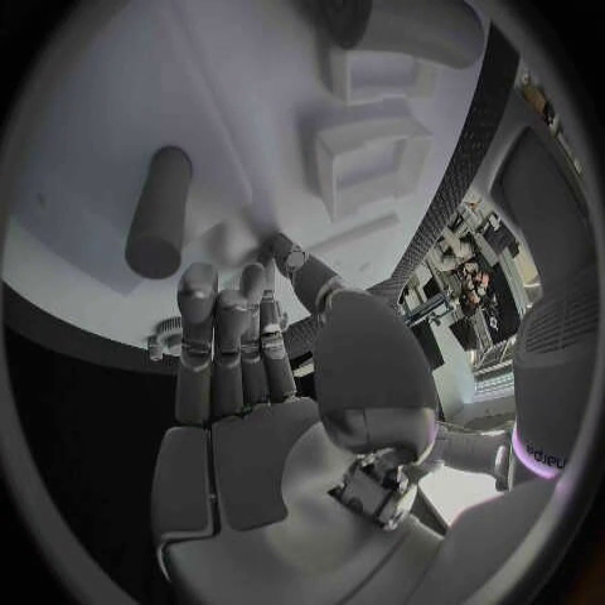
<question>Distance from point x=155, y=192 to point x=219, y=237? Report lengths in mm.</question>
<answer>Approximately 66 millimeters</answer>
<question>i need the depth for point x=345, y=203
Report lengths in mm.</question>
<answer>Approximately 98 millimeters</answer>
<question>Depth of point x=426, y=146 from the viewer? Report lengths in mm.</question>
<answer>Approximately 65 millimeters</answer>
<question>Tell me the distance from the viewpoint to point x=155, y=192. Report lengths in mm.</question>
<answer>Approximately 37 millimeters</answer>
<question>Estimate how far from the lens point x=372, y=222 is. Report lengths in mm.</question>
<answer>Approximately 143 millimeters</answer>
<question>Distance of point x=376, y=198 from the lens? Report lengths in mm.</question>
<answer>Approximately 96 millimeters</answer>
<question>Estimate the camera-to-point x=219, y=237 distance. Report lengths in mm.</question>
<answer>Approximately 102 millimeters</answer>
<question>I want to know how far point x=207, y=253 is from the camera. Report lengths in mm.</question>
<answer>Approximately 108 millimeters</answer>
